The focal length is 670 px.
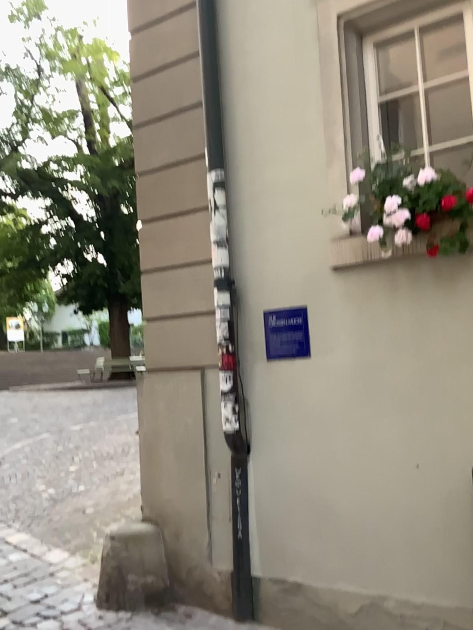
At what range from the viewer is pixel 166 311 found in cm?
410

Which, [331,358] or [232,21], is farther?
[232,21]

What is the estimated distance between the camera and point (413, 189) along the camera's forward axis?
10.1 ft

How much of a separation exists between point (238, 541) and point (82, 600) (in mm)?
1025

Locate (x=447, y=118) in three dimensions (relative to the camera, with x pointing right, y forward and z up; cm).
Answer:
(106, 338, 99)

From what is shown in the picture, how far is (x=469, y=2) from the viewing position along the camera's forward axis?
127 inches

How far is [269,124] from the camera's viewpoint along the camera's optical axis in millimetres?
3761

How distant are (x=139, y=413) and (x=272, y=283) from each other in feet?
4.03

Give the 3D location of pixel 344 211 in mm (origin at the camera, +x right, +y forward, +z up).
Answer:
(561, 3483, 538)

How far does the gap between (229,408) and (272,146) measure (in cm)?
148

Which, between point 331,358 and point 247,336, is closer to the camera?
point 331,358

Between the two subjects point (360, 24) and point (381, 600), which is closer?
point (381, 600)

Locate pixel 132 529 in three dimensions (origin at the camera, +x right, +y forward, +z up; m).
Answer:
(-0.65, 4.10, -1.33)

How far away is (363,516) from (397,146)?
1942 millimetres

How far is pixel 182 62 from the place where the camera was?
4091 mm

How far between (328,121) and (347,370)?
1.32 m

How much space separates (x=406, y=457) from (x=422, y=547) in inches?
16.8

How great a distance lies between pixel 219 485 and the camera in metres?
3.82

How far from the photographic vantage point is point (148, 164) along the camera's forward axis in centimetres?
425

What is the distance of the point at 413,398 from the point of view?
127 inches

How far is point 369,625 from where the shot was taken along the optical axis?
3.27 metres

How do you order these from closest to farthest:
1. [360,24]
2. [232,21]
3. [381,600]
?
[381,600] < [360,24] < [232,21]

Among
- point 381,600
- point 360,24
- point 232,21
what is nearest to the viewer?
point 381,600
